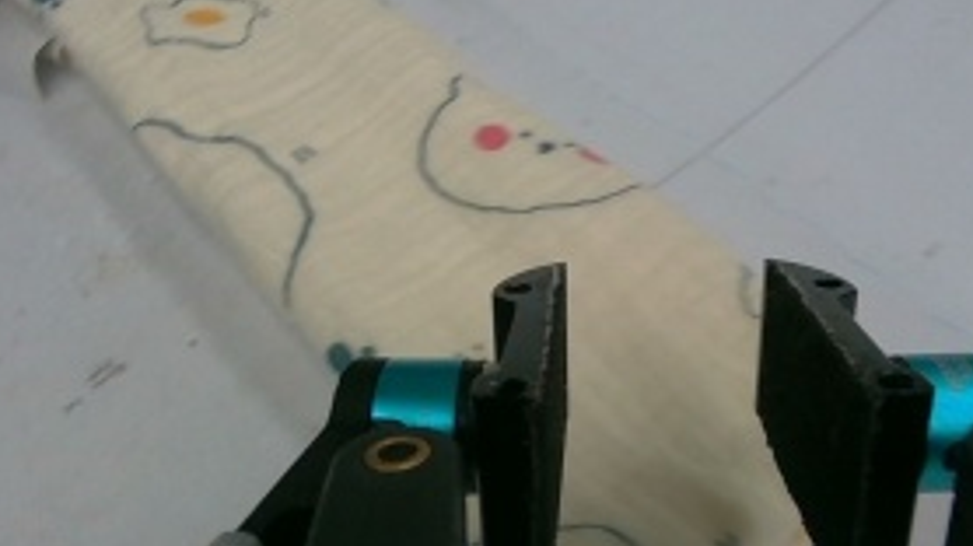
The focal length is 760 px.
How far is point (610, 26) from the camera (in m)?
0.21
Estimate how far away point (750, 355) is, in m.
0.13
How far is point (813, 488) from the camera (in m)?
0.08
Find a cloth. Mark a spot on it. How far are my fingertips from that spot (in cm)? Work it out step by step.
Where the fingertips would meet: at (647, 344), depth: about 11.2 cm
Cloth: at (390, 187), depth: about 16.0 cm
Ahead = object depth - fingertip depth = 16.0 - 11.2 = 4.8 cm
Right of the fingertips: about -5.0 cm
Down from the fingertips: about -3.0 cm
Straight-line distance = sqrt(ahead^2 + right^2 + down^2) = sqrt(4.8^2 + (-5.0)^2 + (-3.0)^2) = 7.6 cm
